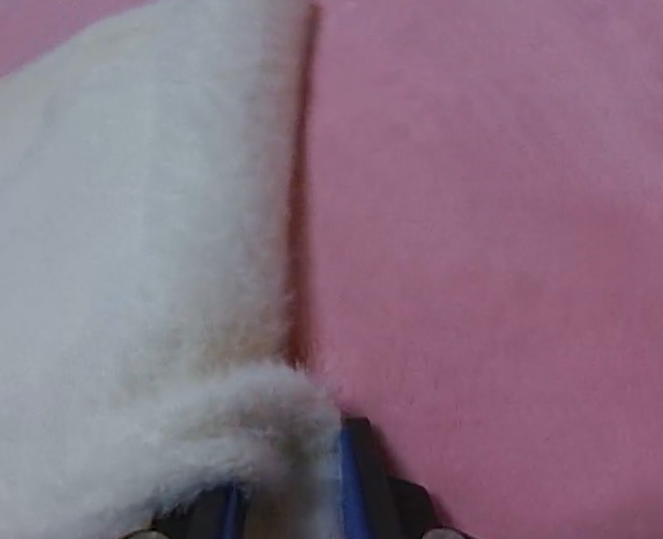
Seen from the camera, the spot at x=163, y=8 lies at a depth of 210 millimetres.
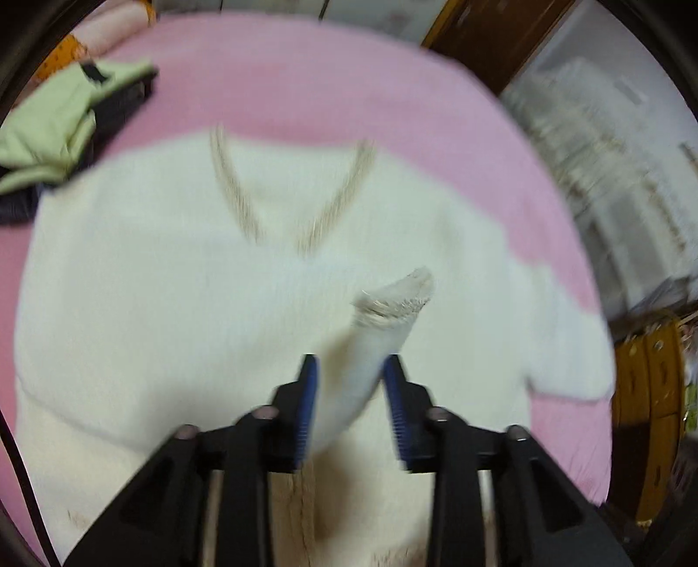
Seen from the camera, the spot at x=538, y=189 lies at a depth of 442 millimetres.
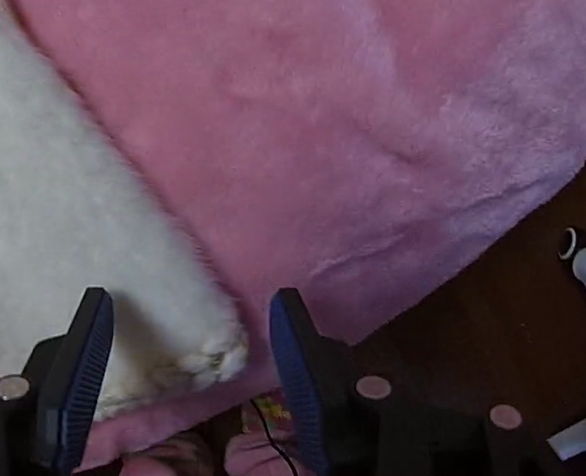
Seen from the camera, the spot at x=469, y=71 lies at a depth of 112 millimetres.
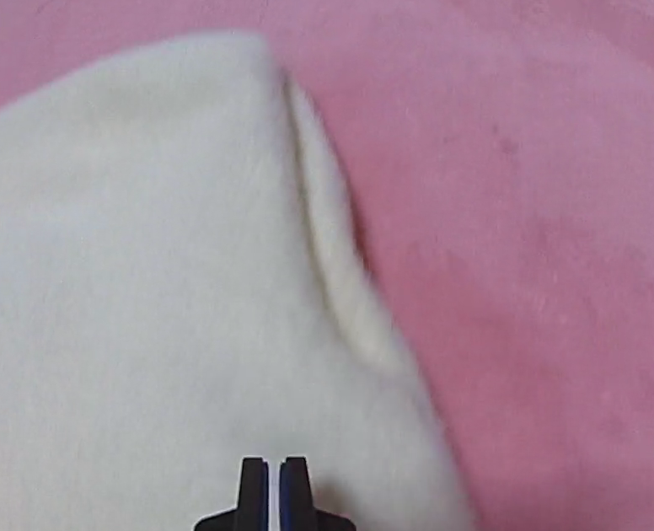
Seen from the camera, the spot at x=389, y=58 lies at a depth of 260 millimetres.
